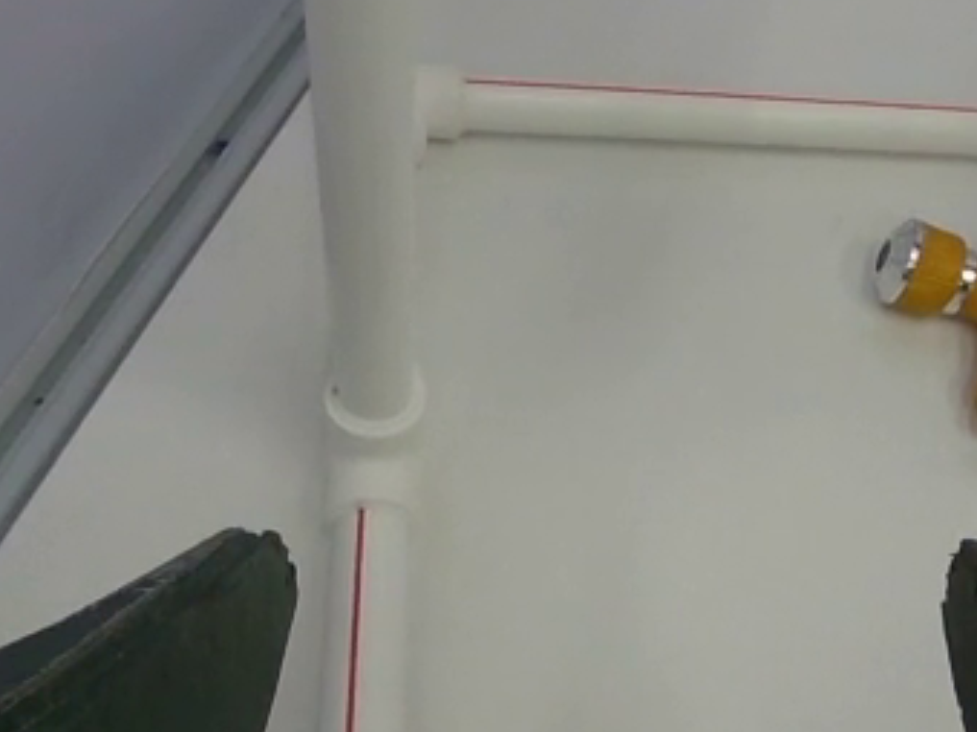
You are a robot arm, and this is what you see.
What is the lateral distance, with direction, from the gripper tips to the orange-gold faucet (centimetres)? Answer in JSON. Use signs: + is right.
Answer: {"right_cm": 12.9}
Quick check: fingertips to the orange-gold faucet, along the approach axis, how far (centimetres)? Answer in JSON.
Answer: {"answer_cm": 27.4}
